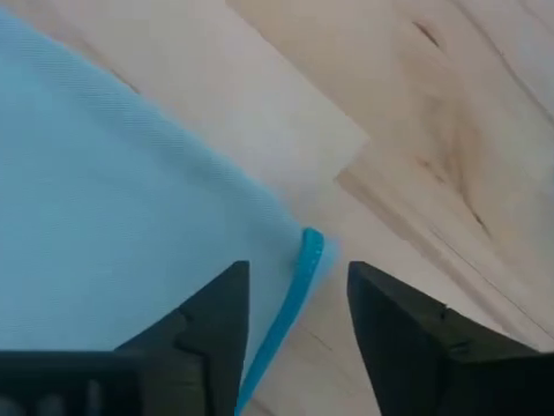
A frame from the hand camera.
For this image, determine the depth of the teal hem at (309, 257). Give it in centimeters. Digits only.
13.0

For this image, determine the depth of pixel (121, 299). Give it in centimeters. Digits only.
12.3

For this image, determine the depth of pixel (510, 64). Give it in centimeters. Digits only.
14.6

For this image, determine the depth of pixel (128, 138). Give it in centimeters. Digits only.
12.5

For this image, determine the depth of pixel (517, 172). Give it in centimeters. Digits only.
14.4

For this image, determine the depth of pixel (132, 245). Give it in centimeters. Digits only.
12.5

